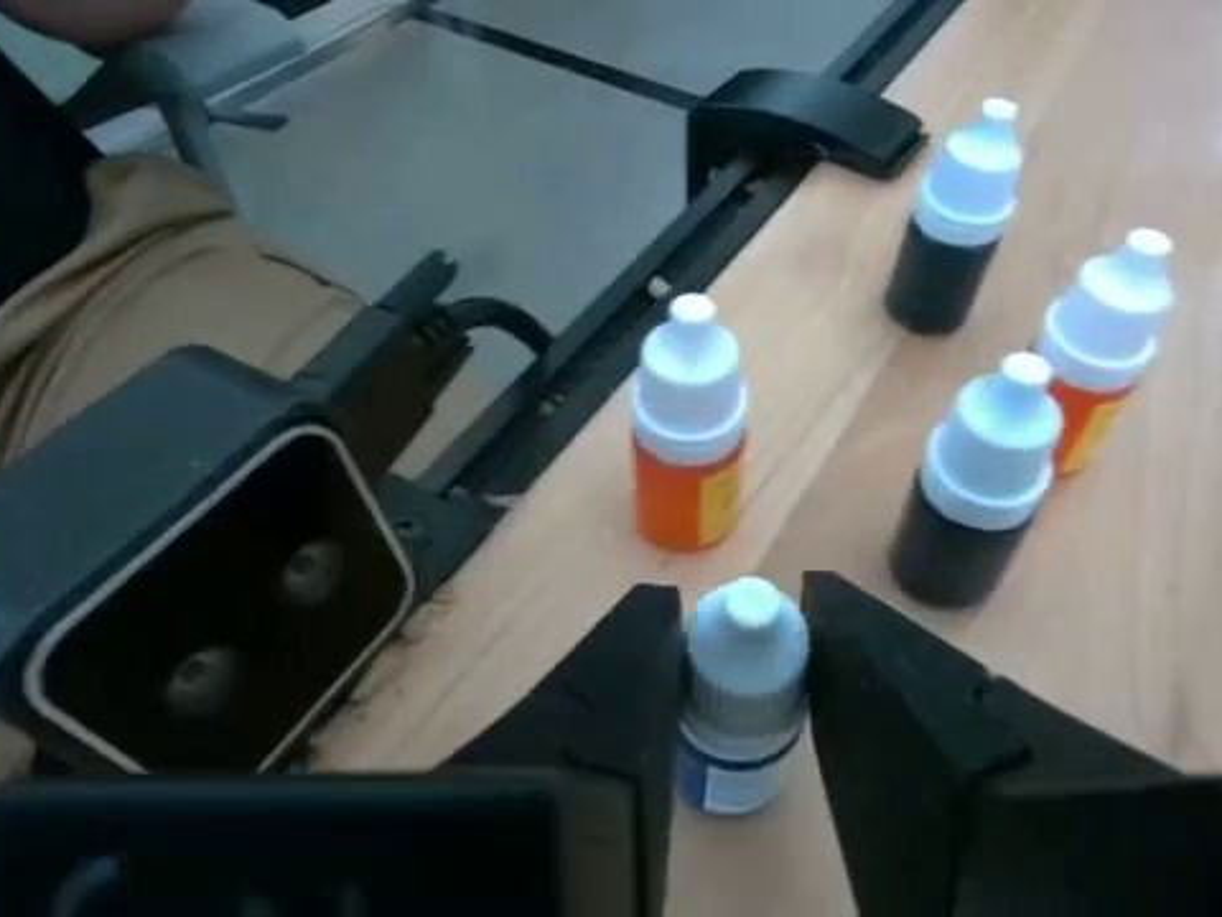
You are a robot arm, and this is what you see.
### Which direction of camera yaw, right or left, would bring the white cap at (989, 454) closer to the middle of the image?
(A) right
(B) left
A

### Where would you grab the white cap at (989, 454), its right or left side, to pull it in toward the middle of the image?
(A) left
(B) right
A

